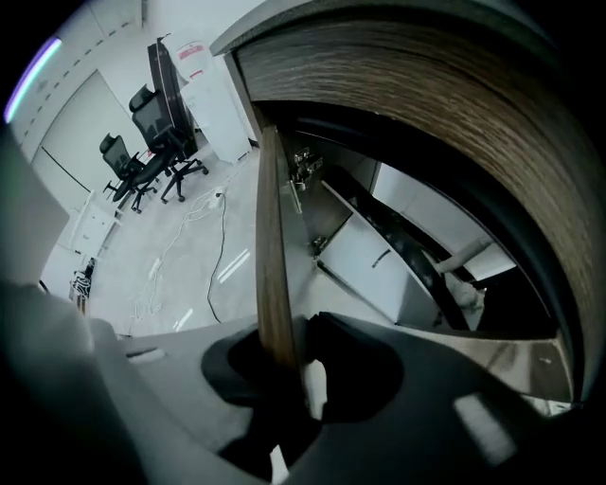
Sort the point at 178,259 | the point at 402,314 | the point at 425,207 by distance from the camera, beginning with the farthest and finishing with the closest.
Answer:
1. the point at 178,259
2. the point at 425,207
3. the point at 402,314

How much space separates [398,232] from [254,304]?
0.72 m

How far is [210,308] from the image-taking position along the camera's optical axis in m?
0.69

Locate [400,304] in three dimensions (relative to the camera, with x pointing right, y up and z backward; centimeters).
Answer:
(30.6, -20.6, -40.0)

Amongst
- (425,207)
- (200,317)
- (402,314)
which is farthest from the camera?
(200,317)

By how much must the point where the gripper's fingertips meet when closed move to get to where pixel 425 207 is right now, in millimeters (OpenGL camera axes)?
(512, 199, -391)

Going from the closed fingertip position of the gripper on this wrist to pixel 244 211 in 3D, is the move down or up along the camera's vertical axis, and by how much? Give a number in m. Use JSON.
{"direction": "up", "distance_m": 0.265}

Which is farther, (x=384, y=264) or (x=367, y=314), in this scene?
(x=367, y=314)

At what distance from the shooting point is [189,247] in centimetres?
86.6

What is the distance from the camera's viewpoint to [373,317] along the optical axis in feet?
1.86

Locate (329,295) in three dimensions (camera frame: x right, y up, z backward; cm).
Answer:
(10.7, -25.1, -64.7)

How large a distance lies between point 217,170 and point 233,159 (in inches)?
7.80

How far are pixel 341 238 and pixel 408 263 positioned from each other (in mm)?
291

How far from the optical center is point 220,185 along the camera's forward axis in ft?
3.58

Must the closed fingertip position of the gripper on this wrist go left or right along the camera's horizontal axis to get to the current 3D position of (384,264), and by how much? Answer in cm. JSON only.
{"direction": "right", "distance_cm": 28.1}

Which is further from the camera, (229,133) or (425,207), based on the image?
(229,133)

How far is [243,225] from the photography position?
887 mm

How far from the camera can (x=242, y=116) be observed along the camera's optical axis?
0.92m

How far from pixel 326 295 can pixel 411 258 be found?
0.47m

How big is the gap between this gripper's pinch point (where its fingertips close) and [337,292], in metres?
0.59

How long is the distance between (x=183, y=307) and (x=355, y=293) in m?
1.02

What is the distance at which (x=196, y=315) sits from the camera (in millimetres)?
671

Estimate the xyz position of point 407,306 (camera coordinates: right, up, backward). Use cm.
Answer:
(33.2, -21.3, -39.1)

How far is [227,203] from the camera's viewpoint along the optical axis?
985 millimetres

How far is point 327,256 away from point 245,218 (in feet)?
2.18

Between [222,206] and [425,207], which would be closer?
[425,207]

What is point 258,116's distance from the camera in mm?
122
